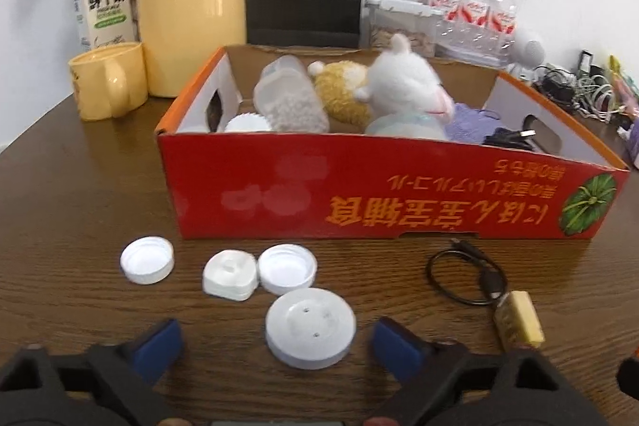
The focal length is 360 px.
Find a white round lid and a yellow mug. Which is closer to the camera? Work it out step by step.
White round lid: at (309, 323), depth ≈ 15.5 cm
Yellow mug: at (108, 77), depth ≈ 31.2 cm
Compare the depths: 15.5 < 31.2
Closer: white round lid
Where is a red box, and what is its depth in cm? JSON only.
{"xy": [343, 184], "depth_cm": 18.0}
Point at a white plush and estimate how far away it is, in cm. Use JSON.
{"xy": [401, 81], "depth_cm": 18.9}
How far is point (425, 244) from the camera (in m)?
0.207
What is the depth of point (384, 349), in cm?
12.9
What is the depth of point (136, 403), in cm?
6.6
